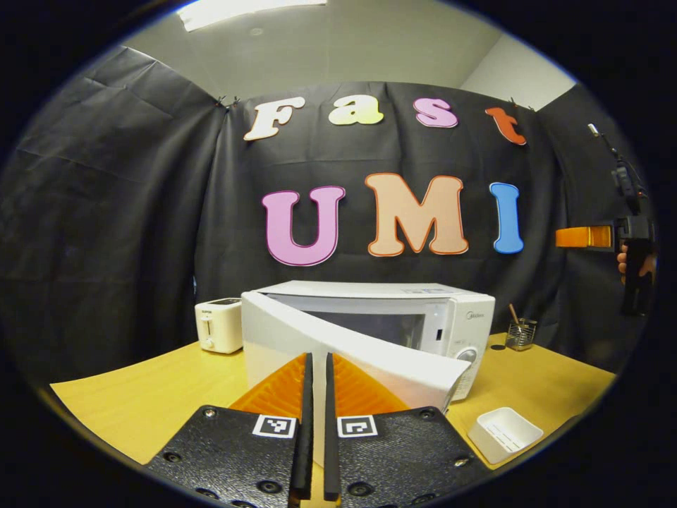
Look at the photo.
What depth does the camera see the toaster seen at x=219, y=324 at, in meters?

About 0.488 meters.

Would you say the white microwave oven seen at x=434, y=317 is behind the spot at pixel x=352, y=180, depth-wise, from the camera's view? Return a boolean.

False

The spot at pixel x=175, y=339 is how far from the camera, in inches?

I'd say 23.7 inches.

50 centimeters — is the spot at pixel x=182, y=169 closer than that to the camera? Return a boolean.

False

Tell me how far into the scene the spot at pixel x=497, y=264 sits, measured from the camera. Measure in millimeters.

Estimated at 630 millimeters.

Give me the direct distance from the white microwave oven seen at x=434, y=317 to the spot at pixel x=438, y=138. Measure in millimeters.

~756 millimeters

